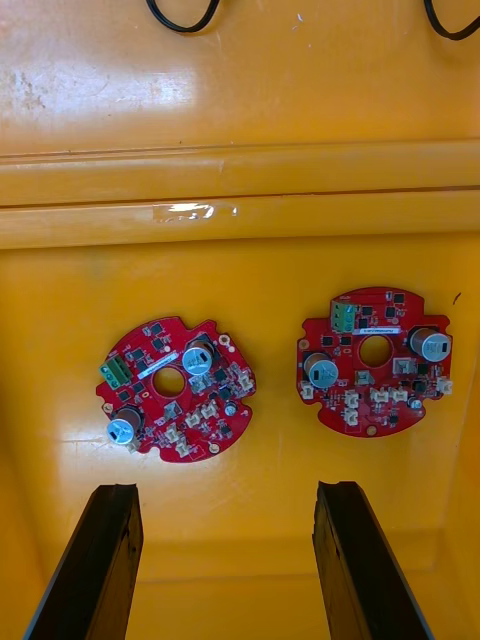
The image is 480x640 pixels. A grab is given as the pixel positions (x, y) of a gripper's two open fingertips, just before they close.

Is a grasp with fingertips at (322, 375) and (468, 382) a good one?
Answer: No

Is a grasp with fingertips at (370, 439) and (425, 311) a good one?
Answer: Yes

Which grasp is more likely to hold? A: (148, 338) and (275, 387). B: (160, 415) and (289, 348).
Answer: A

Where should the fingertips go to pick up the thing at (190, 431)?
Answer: [[87, 365], [180, 466]]

